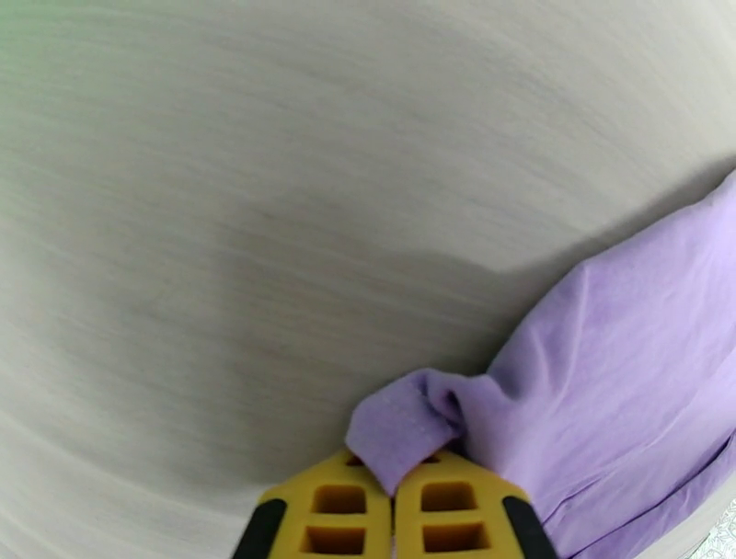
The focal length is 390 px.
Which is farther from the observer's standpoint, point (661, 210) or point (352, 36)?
point (661, 210)

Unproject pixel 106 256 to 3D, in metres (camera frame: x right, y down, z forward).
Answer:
(-0.056, -0.003, 0.063)

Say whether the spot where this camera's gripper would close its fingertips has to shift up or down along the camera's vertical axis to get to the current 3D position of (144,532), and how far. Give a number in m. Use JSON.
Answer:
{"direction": "down", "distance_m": 0.036}

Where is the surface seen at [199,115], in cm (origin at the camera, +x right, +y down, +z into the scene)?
(-3.4, -2.9, 6.2)

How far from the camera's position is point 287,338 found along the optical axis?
7.6cm

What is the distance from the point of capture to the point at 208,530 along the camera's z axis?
3.35 inches

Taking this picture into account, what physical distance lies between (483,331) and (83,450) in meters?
0.113

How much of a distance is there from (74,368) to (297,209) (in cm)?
6.7

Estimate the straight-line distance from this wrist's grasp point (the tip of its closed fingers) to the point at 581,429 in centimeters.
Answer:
6.4

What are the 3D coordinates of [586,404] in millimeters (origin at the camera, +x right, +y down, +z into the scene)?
(63, 41, 100)

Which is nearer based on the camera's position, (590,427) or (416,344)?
(416,344)

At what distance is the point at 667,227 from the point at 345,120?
0.098 meters

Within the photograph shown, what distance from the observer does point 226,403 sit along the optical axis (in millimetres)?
76

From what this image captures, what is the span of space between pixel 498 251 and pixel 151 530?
0.131 m

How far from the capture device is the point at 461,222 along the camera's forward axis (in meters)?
0.078

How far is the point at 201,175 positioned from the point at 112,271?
28 mm

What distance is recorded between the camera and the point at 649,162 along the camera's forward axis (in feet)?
0.286

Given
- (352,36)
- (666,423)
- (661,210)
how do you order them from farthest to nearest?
(666,423) → (661,210) → (352,36)

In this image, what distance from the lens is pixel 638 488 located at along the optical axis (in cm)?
13.8

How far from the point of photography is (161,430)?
7.5cm

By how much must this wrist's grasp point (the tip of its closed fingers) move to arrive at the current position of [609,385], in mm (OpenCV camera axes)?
(70, -12, 11)

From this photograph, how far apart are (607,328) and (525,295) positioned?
32mm

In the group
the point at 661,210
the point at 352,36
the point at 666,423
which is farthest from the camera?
the point at 666,423

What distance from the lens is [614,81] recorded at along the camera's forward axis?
0.257 feet

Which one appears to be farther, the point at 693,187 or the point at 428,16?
the point at 693,187

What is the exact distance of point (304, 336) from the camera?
0.077 metres

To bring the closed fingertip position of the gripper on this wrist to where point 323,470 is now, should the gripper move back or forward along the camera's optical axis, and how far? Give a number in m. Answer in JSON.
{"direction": "back", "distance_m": 0.019}
